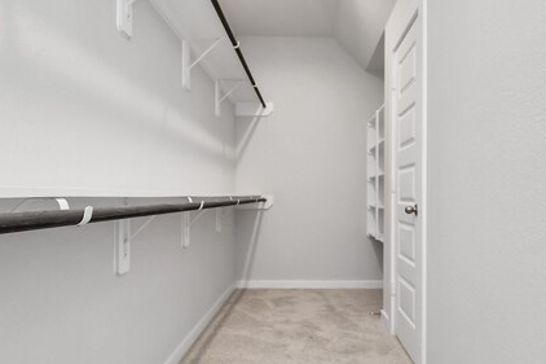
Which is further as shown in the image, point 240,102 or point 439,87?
point 240,102

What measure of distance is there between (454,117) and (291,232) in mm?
2524

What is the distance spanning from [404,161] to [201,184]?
130cm

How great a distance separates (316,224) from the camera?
373cm

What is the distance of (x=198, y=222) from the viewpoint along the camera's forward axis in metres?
2.56

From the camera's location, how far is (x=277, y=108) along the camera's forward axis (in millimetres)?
3777

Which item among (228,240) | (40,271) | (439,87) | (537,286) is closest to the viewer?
(537,286)

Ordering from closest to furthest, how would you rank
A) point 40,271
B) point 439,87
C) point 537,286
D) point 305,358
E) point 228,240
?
1. point 537,286
2. point 40,271
3. point 439,87
4. point 305,358
5. point 228,240

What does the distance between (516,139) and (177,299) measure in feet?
5.82

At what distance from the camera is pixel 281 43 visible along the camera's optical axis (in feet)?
12.5

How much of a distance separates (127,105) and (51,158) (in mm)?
480

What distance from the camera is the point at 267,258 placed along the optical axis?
3768 millimetres

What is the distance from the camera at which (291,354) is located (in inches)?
85.2

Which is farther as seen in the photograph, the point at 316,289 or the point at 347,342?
the point at 316,289

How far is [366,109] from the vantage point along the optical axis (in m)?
3.69

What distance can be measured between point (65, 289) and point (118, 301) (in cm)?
32

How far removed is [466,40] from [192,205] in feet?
3.84

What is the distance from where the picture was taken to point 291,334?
2471 millimetres

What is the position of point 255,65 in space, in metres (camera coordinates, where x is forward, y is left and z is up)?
(3.81, 0.15, 1.13)

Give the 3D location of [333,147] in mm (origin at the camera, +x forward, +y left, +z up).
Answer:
(3723, -597, 339)

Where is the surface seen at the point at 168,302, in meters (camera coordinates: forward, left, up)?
(1.96, 0.50, -0.59)

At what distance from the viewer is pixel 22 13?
0.99 m

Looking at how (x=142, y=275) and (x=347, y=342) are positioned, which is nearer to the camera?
(x=142, y=275)
